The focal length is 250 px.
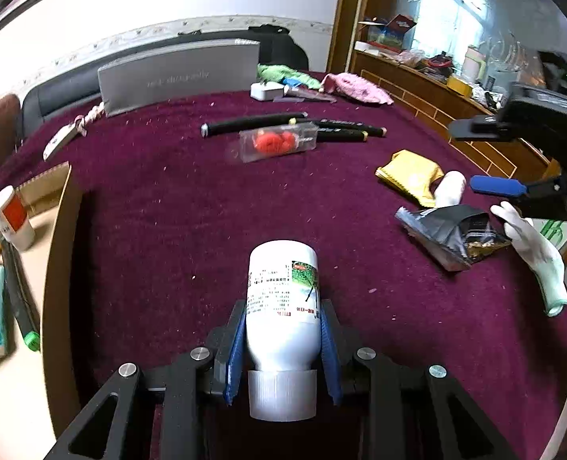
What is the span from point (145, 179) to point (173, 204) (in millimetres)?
57

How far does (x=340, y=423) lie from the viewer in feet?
0.307

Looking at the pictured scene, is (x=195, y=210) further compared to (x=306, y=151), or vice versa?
(x=306, y=151)

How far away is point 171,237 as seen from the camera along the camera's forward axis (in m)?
0.165

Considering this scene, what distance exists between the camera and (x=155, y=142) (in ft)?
0.849

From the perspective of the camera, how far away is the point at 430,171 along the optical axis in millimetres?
223

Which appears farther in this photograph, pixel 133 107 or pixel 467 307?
pixel 133 107

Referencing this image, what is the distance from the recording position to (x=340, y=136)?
288mm

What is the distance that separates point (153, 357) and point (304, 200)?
16.3 centimetres

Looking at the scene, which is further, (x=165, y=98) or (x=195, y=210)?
(x=165, y=98)

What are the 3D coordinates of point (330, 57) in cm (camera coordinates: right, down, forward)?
(31.6, -117.8, 133.0)

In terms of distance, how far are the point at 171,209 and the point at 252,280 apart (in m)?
0.112

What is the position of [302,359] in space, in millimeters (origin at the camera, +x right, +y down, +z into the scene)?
(8, 52, 89)

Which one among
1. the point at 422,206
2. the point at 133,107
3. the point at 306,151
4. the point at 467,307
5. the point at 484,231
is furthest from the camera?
the point at 133,107

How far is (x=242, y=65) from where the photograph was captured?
361 mm

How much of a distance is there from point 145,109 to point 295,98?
0.869 feet

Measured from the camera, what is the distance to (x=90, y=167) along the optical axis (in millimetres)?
220

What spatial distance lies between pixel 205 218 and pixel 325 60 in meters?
1.874

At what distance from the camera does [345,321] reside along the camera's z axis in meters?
0.136

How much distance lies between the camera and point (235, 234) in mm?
173

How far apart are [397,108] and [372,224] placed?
0.410 metres

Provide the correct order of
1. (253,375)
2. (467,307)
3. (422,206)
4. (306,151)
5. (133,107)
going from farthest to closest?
(133,107)
(306,151)
(422,206)
(467,307)
(253,375)

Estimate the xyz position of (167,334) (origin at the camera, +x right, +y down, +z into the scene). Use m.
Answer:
(-0.066, 0.058, 0.117)
